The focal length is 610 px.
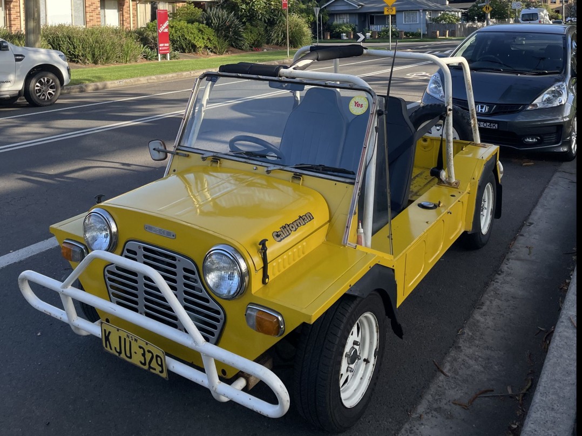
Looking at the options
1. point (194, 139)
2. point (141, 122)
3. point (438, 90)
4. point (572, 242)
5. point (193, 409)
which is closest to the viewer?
point (193, 409)

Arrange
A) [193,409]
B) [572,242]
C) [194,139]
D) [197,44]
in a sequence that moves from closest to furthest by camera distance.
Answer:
[193,409] < [194,139] < [572,242] < [197,44]

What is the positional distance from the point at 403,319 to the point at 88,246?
2.26m

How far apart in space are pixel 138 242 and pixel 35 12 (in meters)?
17.1

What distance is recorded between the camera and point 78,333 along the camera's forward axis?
3.31 m

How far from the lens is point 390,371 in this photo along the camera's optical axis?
148 inches

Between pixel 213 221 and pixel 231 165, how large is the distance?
2.87 ft

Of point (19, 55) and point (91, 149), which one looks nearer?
point (91, 149)

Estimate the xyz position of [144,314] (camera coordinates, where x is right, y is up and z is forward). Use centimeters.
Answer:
(-78, -51, 324)

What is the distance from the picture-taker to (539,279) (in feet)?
16.8

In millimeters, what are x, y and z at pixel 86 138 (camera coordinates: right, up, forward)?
(-3388, 1317, 10086)

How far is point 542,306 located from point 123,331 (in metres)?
3.18

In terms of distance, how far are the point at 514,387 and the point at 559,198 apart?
431cm

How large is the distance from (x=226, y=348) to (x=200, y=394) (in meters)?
0.63

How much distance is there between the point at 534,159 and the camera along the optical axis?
9102 mm

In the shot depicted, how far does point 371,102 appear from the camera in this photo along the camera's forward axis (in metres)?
3.51

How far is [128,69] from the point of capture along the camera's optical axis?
2045 cm

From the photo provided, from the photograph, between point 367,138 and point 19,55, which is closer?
point 367,138

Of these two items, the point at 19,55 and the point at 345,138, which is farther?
the point at 19,55

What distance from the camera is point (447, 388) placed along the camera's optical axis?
364 cm

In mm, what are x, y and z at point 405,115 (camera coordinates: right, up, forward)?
(835, 745, 4441)

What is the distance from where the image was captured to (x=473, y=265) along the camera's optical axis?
211 inches

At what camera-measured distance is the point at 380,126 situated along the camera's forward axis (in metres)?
3.55
